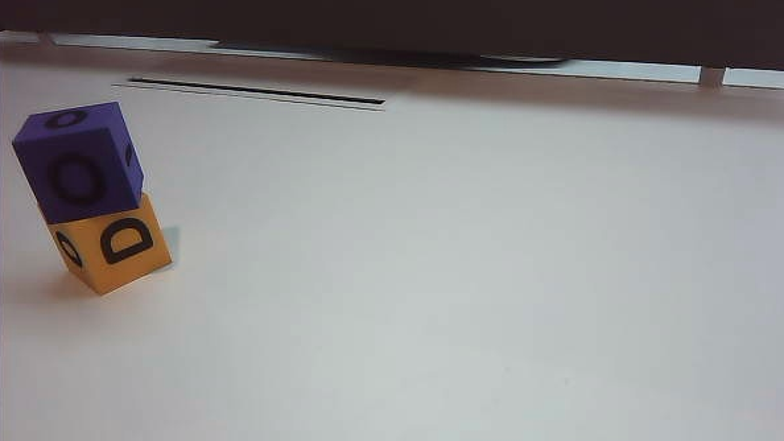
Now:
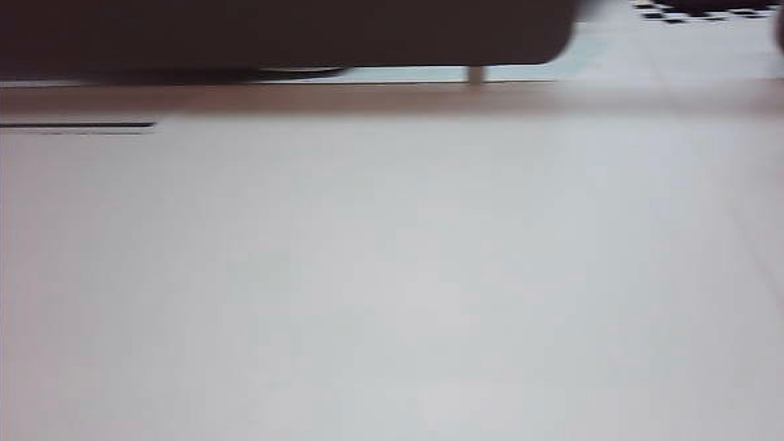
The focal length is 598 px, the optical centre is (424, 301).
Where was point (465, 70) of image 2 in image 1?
[697, 71]
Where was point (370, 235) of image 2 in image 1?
[598, 233]
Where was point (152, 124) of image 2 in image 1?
[383, 102]
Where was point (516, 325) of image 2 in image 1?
[769, 352]
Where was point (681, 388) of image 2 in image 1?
out of view
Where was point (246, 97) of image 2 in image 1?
[467, 82]
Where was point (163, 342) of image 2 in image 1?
[398, 308]
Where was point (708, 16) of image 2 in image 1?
out of view
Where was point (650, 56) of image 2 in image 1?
out of view
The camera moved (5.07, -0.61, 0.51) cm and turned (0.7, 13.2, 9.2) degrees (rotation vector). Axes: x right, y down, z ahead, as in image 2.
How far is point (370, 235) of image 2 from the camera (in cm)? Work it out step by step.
Match in image 1: (598, 233)
Lens distortion: small
Corrected for the turn = (598, 233) rotated by (-0.7, -13.2, -9.2) degrees = (444, 228)
Shift in x = 444 - 370 = 74 px
Pixels from centre = 444 - 424 = 20 px
Depth = (focal length × move right - pixels from centre × move ahead) / shift = (598 × 5.07 - 20 × 0.51) / 74 = (3031.86 - 10.2) / 74 = 3021.66 / 74 = 40.8 cm
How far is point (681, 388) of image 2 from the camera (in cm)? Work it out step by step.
Match in image 1: out of view, so can't triangulate
Depth by eye ≈ 28.5 cm
